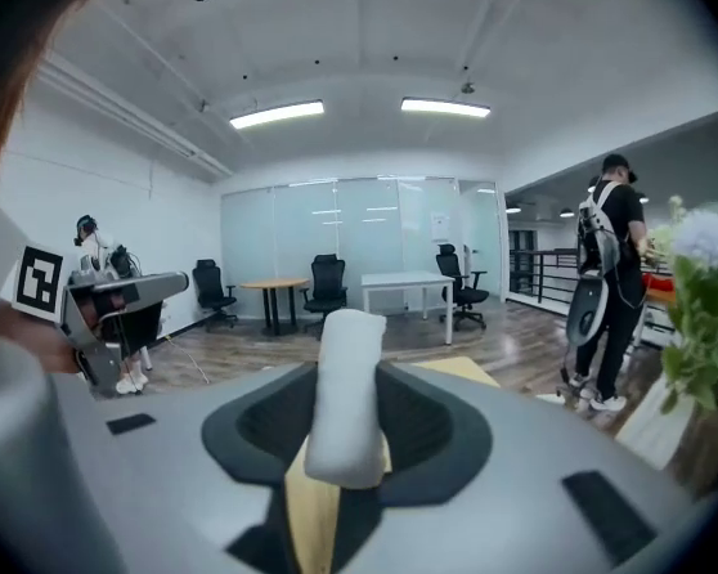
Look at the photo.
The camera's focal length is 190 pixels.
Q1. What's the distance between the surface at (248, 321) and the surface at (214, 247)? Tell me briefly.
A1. Looks like 4.9 ft.

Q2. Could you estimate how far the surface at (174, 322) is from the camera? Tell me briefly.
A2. Somewhere near 7.1 ft.

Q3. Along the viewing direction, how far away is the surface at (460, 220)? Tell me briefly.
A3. 9.8 ft or so.

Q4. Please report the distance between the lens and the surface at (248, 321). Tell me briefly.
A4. Somewhere near 10.0 ft.

